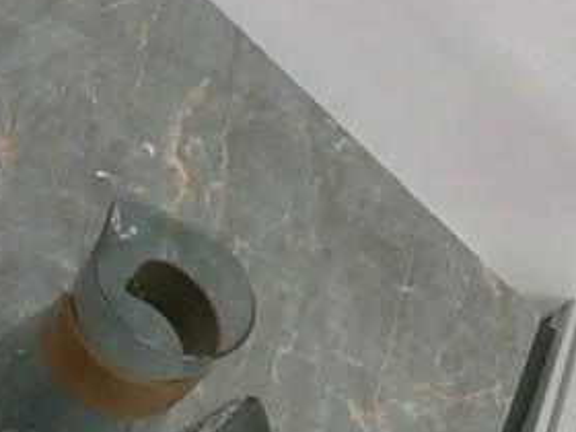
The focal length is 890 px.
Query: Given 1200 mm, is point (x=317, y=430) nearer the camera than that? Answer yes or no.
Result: Yes.
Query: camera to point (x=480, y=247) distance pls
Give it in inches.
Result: About 30.6 in.
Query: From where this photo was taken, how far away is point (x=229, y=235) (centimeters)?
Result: About 61.9 cm.
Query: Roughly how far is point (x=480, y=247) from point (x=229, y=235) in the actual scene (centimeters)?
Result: About 26.0 cm.
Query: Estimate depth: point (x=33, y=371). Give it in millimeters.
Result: About 437 mm.
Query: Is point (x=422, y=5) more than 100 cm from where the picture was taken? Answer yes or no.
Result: No.
